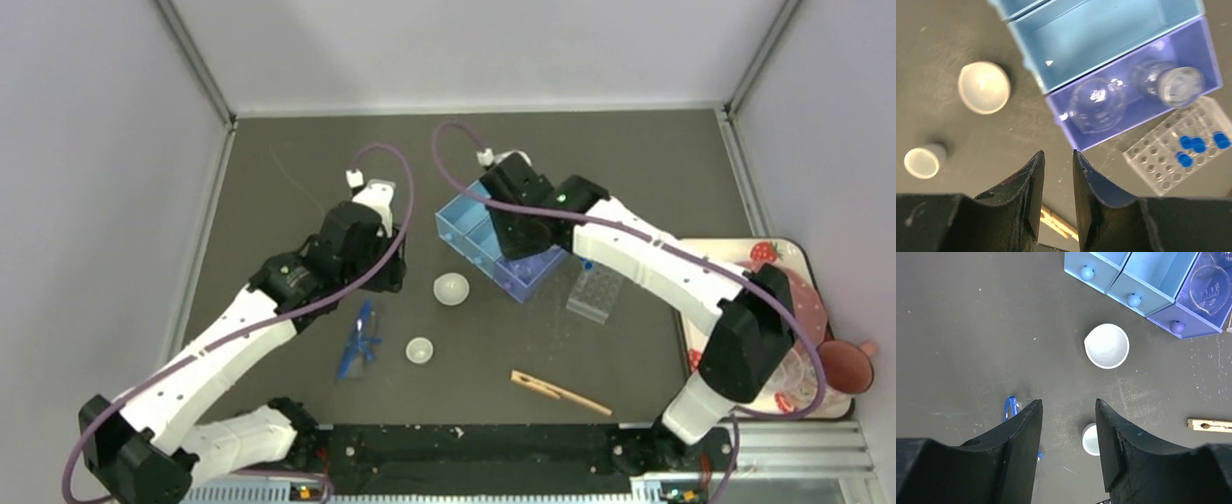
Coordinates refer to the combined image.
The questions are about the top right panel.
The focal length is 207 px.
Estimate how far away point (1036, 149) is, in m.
0.31
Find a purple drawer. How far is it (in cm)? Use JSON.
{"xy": [1127, 126], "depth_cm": 22.7}
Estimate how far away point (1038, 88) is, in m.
0.28
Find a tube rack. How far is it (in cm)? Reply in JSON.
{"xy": [1158, 162], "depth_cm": 29.6}
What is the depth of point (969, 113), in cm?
29.4
